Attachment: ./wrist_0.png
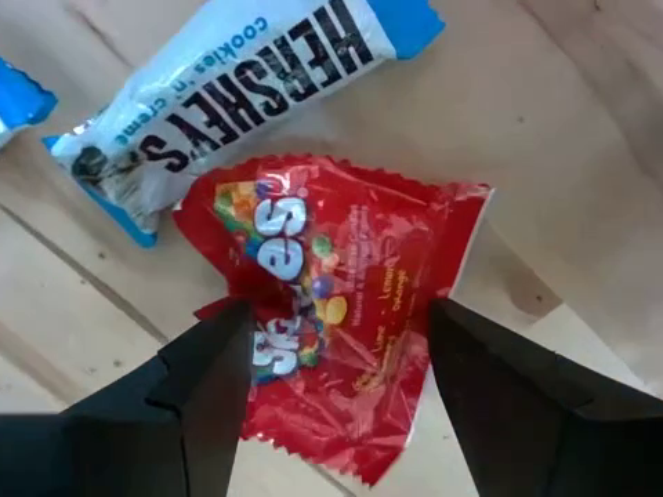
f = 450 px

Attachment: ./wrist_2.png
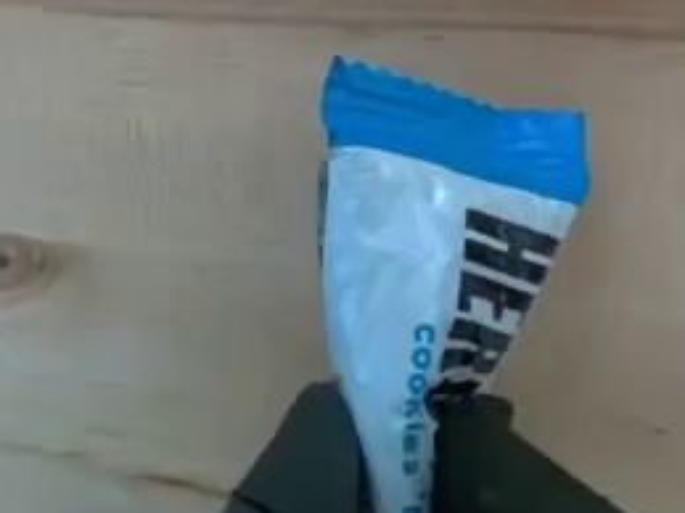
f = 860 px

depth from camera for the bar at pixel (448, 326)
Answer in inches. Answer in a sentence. In camera coordinates, the bar at pixel (448, 326) has a depth of 3.7 inches.
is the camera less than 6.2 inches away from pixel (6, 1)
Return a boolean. true
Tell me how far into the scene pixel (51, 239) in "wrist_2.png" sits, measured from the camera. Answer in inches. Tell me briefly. The scene depth at pixel (51, 239) in "wrist_2.png" is 4.7 inches.
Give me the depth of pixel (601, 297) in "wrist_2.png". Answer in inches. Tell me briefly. The scene depth at pixel (601, 297) in "wrist_2.png" is 4.2 inches.
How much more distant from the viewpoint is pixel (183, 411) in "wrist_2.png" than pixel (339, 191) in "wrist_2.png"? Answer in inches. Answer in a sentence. Relative to the camera, pixel (183, 411) in "wrist_2.png" is deeper than pixel (339, 191) in "wrist_2.png" by 0.8 inches.
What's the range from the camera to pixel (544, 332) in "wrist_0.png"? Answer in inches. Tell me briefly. The camera is separated from pixel (544, 332) in "wrist_0.png" by 4.6 inches.
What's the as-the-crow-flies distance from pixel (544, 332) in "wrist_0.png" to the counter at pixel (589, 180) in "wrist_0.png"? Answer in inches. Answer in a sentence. Pixel (544, 332) in "wrist_0.png" and the counter at pixel (589, 180) in "wrist_0.png" are 1.5 inches apart.
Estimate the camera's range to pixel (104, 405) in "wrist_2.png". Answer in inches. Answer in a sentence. Along the camera's viewing axis, pixel (104, 405) in "wrist_2.png" is 4.7 inches out.
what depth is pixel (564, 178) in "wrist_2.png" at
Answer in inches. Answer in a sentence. The image puts pixel (564, 178) in "wrist_2.png" at a depth of 4.0 inches.
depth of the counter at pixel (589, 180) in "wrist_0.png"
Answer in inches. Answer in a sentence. The counter at pixel (589, 180) in "wrist_0.png" lies at roughly 4.0 inches from the camera.
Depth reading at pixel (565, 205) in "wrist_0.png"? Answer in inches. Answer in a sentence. As far as I can tell, pixel (565, 205) in "wrist_0.png" is 4.1 inches from the camera.
